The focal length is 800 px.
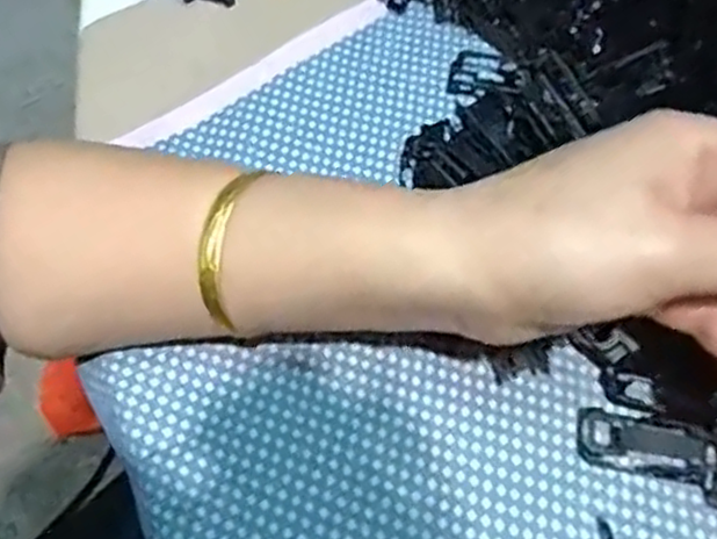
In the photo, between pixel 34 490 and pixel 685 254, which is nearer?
pixel 685 254

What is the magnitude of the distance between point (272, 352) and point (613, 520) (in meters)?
0.128

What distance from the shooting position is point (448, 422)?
0.951ft

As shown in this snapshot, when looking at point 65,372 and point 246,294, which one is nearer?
point 246,294

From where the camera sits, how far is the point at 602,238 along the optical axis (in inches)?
8.05

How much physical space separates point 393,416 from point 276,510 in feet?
0.170

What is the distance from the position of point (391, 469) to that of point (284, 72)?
0.592 ft

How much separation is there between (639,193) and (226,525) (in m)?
0.169

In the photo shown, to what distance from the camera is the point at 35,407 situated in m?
1.073

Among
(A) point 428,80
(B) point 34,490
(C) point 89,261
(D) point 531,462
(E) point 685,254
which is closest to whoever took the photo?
(E) point 685,254

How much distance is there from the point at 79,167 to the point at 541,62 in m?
0.201

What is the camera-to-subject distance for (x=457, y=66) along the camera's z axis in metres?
0.362

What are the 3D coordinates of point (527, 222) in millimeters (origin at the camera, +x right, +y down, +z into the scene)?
(43, -13, 210)

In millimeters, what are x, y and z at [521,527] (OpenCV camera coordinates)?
(53, 84, 275)

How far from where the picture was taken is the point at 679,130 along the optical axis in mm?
222

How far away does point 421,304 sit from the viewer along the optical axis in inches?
9.02

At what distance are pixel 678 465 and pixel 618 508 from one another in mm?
26

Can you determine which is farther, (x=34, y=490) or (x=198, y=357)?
(x=34, y=490)

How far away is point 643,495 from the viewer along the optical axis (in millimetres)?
281

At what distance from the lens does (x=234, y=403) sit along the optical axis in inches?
11.47

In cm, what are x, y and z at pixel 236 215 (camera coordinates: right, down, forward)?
(-3.8, -1.7, 24.5)

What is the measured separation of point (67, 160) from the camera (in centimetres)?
27.2

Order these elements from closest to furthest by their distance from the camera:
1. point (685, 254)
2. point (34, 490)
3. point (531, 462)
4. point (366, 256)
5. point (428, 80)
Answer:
point (685, 254) < point (366, 256) < point (531, 462) < point (428, 80) < point (34, 490)
